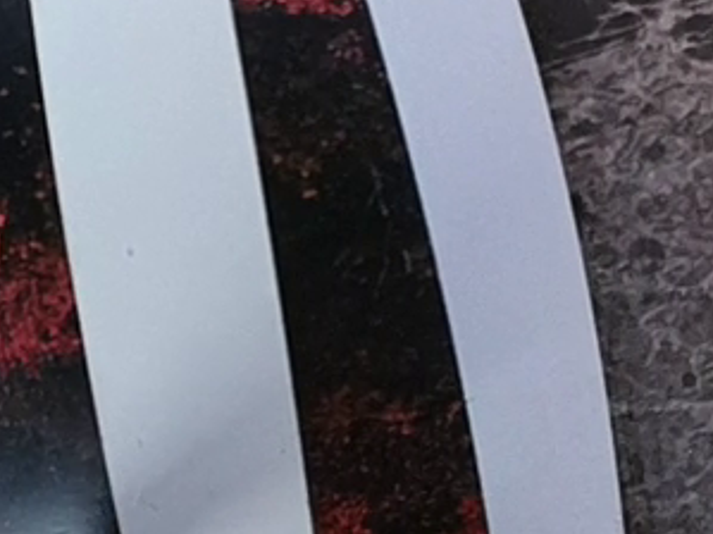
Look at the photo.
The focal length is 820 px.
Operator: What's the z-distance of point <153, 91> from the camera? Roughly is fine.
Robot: Estimated at 9 cm.
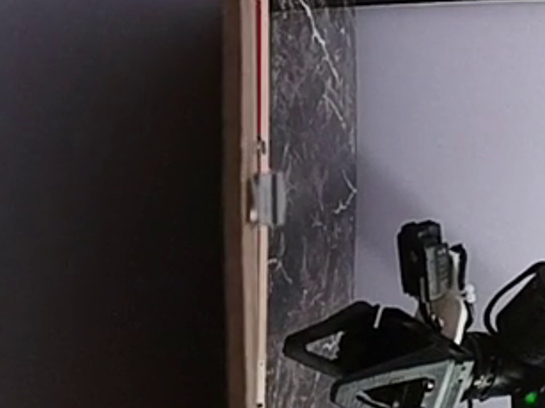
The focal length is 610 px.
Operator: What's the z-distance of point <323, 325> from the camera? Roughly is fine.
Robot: Estimated at 45 cm.
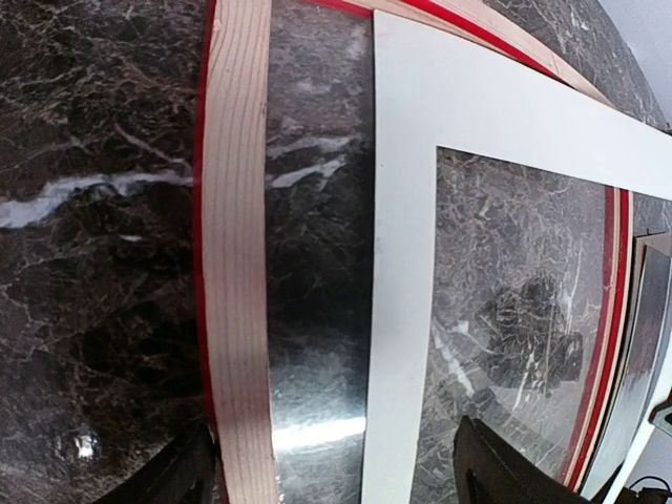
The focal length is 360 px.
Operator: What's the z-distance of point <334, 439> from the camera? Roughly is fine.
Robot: Estimated at 13 cm.
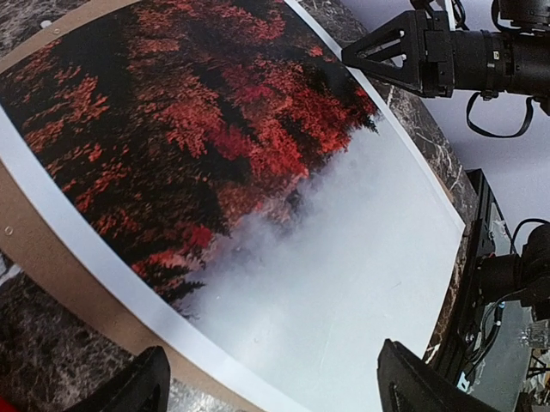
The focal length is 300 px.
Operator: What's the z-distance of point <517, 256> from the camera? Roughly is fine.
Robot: Estimated at 28 cm.
